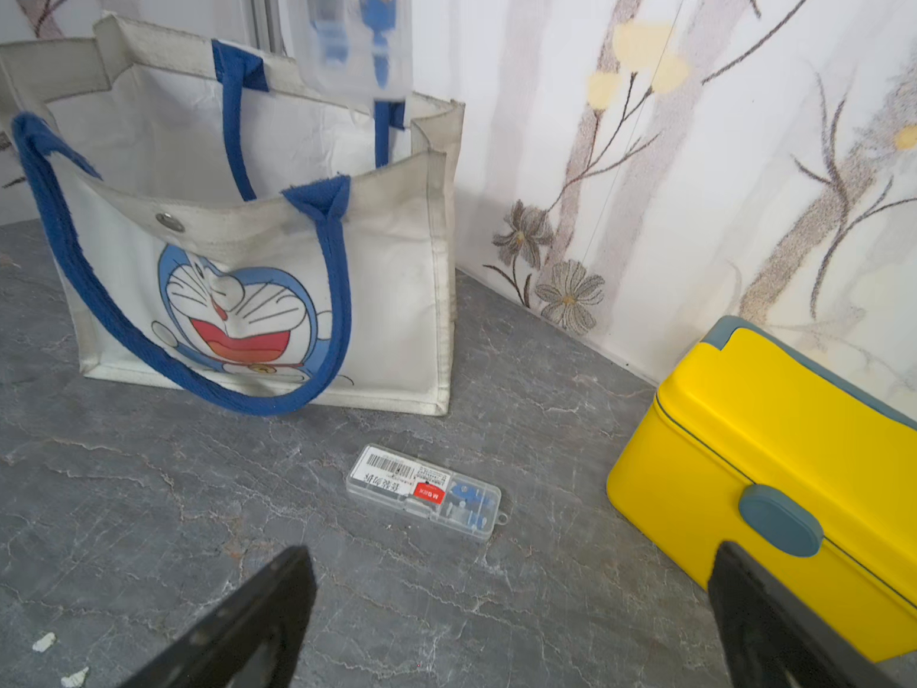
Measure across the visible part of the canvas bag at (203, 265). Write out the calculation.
Actual size ~ 27.8 cm
Edge pixels: (198, 394), (214, 41)
Size in the image = sqrt((214 - 198)**2 + (394 - 41)**2) = 353 px
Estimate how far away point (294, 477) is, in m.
0.330
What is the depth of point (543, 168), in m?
0.517
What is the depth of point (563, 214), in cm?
52.5
